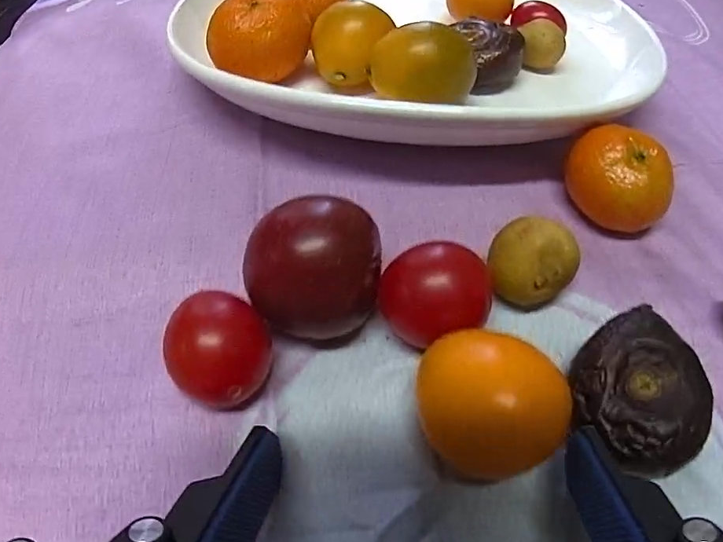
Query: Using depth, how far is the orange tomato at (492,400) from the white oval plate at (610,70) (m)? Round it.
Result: 0.21m.
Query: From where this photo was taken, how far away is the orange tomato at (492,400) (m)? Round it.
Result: 0.10m.
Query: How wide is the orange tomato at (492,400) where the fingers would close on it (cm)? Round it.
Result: 4cm.
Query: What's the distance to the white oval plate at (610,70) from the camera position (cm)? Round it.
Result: 22cm.
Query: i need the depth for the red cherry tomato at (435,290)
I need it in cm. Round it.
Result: 12cm.
